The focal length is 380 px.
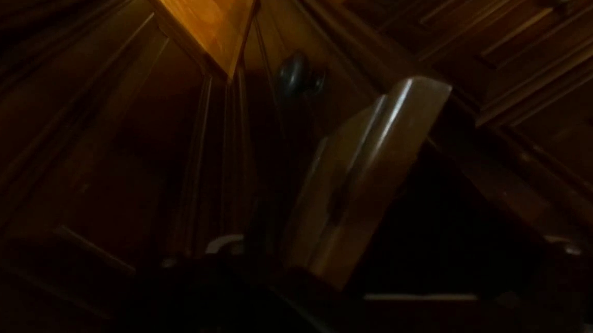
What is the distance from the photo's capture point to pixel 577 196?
243 millimetres

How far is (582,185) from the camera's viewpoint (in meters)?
0.245

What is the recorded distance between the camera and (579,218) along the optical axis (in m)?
0.231

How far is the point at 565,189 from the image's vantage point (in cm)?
25.0

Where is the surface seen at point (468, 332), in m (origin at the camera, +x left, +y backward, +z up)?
(-0.039, -0.085, -0.038)

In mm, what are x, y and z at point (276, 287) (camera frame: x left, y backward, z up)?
(5, -91, -29)

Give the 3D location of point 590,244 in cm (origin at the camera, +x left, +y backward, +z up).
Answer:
(-17.0, -21.6, -4.5)

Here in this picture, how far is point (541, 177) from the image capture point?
0.265m

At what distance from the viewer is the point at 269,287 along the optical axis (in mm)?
91

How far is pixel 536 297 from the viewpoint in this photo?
88 millimetres

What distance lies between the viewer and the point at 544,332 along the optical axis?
0.075 metres

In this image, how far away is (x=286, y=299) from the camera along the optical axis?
0.285 feet
